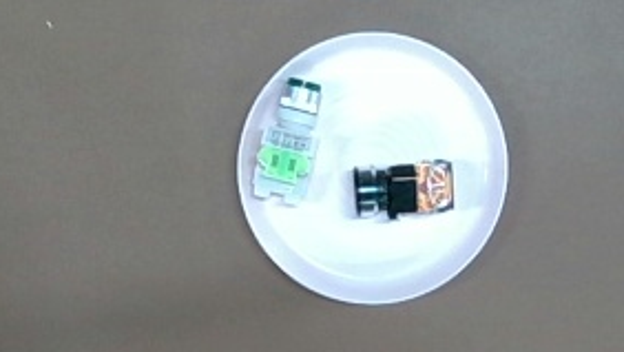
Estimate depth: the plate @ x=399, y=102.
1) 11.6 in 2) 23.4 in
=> 2
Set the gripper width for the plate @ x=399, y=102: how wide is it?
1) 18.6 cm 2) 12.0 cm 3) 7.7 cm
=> 1
